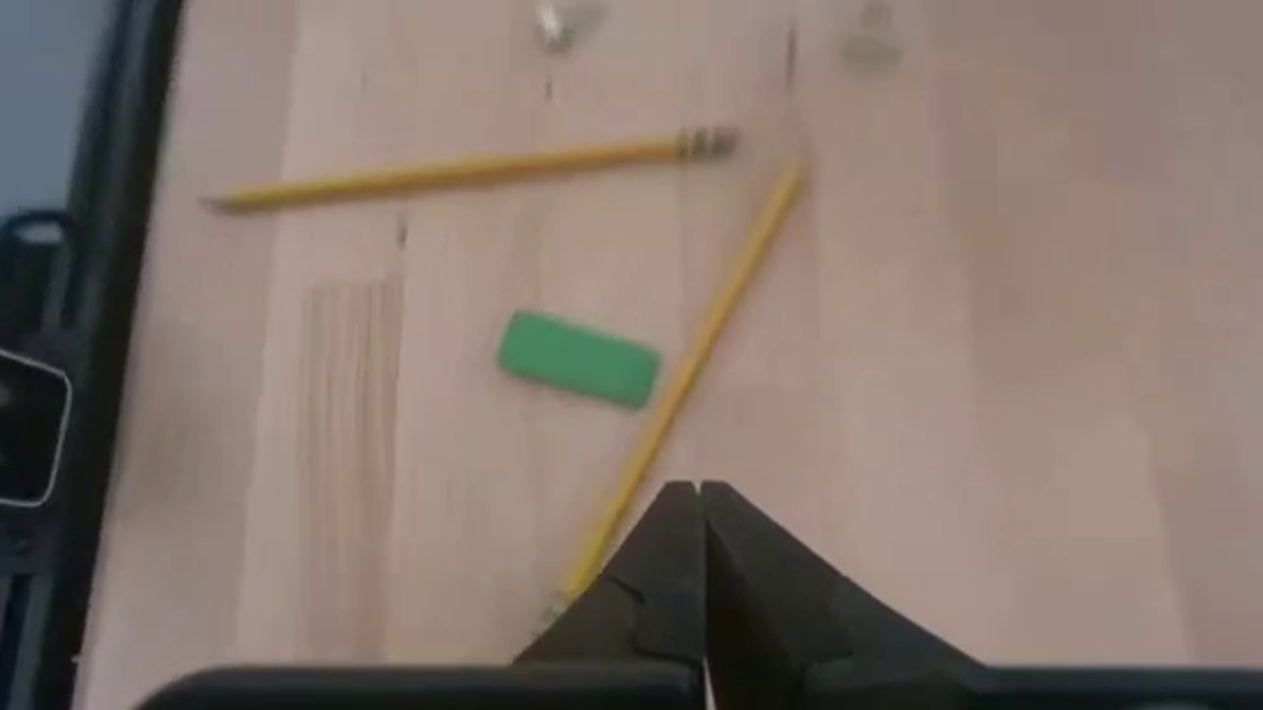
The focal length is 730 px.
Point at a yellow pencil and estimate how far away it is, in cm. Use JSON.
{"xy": [699, 144], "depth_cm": 25.2}
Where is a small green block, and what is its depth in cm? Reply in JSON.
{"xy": [572, 357], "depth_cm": 23.1}
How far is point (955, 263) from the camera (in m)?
0.240
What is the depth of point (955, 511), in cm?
22.0
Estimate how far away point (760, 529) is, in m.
0.086
